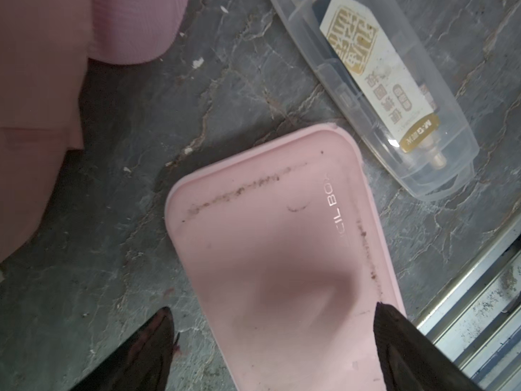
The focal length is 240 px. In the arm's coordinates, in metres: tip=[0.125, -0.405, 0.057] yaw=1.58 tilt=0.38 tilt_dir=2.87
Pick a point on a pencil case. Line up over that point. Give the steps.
Pencil case: at (269, 244)
Spot straight below the gripper: (272, 301)
Gap right in the picture ≈ -0.002 m
Gap up in the picture ≈ 0.025 m
Picture right, in the arm's axes = (cos(yaw), sin(yaw)) = (cos(1.58), sin(1.58)) = (-0.009, 1.000)
Picture up, in the arm's axes = (-sin(yaw), cos(yaw)) = (-1.000, -0.009)
Move = gap right × picture right + gap up × picture up = -0.002 × (-0.009, 1.000) + 0.025 × (-1.000, -0.009) = (-0.025, -0.002) m
Target = tip + move = (0.125, -0.405) + (-0.025, -0.002) = (0.100, -0.407) m
Distance to move = √((-0.025)² + (-0.002)²) = 0.025 m
Lined up before moving (within 0.02 m)? 0.025 ≥ 0.02, so no
